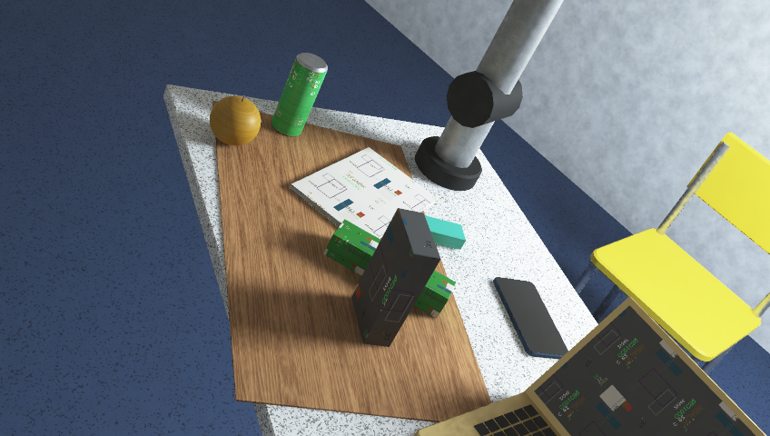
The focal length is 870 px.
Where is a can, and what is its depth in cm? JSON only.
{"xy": [299, 94], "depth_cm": 137.4}
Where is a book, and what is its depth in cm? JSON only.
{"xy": [362, 192], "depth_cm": 136.9}
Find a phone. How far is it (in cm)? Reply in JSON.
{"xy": [530, 318], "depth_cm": 129.4}
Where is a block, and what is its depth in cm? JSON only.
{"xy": [446, 232], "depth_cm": 135.0}
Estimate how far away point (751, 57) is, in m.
3.272
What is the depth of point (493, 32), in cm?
404.4
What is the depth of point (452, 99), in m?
1.445
